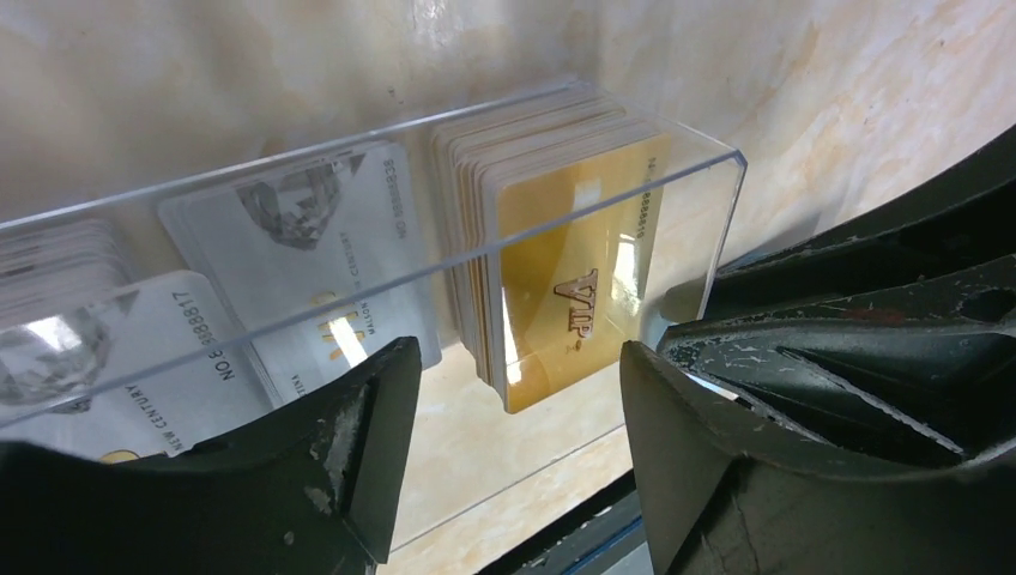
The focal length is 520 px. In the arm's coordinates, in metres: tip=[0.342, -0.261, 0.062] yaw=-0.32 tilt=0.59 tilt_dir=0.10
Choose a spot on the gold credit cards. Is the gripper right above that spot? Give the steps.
Gold credit cards: pixel (563, 289)
Going straight down, the gripper lands at: (509, 346)
Error right in the image ≈ 0.018 m
Error up in the image ≈ 0.015 m
Image right, in the arm's axes = (cos(yaw), sin(yaw)) = (cos(-0.32), sin(-0.32)) = (0.949, -0.315)
Image up, in the arm's axes = (-sin(yaw), cos(yaw)) = (0.315, 0.949)
Move = error right × image right + error up × image up = 0.018 × (0.949, -0.315) + 0.015 × (0.315, 0.949) = (0.022, 0.009) m
Goal = tip + move = (0.342, -0.261) + (0.022, 0.009) = (0.364, -0.252) m
Length of the move = √(0.022² + 0.009²) = 0.024 m
Lined up (within 0.02 m)? 0.024 ≥ 0.02, so no
